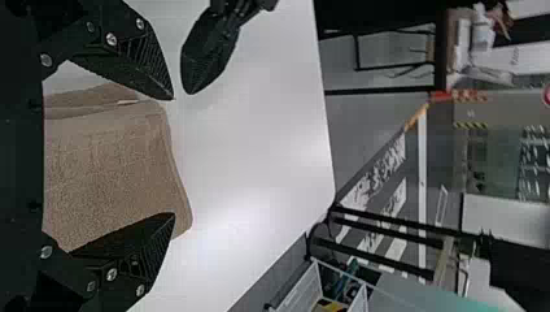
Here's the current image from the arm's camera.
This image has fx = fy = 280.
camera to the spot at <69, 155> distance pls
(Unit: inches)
11.6 in
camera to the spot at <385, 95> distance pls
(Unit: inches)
135.8 in
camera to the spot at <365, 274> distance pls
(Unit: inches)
101.3 in
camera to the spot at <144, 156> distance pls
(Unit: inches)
14.1 in
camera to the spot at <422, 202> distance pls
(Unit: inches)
215.0 in
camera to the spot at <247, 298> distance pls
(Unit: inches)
69.2 in
